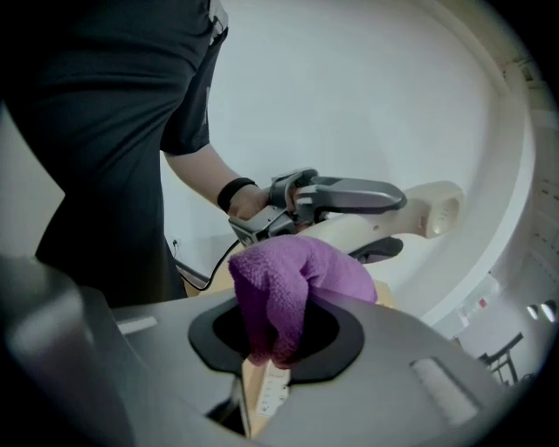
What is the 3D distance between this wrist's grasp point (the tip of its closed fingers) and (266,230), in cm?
5.0

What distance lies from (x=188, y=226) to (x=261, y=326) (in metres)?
0.986

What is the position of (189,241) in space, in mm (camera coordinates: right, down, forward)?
(-679, 157, 874)

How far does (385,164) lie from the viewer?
18.63 inches

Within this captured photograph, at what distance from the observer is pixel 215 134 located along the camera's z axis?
1.807 feet

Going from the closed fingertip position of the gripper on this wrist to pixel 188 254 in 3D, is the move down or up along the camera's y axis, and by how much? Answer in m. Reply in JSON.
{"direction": "down", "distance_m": 0.226}

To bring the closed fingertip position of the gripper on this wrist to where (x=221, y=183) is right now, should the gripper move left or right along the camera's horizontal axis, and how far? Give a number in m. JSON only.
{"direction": "left", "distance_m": 0.095}

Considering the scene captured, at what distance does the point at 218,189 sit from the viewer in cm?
21.3

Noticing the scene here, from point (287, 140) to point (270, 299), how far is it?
1.953 feet

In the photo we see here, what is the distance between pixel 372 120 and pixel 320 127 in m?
0.229

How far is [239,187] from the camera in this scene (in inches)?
8.06

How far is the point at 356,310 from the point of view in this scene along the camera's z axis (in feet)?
0.194

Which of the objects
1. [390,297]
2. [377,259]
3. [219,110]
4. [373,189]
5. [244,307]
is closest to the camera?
[244,307]

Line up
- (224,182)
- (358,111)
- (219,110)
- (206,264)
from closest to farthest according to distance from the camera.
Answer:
(224,182) → (358,111) → (219,110) → (206,264)

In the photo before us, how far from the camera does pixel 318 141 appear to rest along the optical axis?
0.497 meters

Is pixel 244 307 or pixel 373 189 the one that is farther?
pixel 373 189

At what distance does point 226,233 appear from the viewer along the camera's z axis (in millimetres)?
769

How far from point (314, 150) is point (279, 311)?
1.927 feet

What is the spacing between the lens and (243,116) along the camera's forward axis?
0.497 m

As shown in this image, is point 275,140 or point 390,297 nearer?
point 275,140

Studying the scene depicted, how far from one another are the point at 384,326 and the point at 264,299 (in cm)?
6.4

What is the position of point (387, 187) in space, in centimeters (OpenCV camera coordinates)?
(8.9, -2.8, 9.1)

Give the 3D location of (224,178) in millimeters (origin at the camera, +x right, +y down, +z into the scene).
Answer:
(-99, -74, 216)

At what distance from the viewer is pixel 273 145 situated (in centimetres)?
53.4

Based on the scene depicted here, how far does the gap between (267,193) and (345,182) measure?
0.101m

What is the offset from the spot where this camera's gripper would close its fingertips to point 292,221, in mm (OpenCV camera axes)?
(19, -52, 29)

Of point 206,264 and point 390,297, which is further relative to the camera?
point 206,264
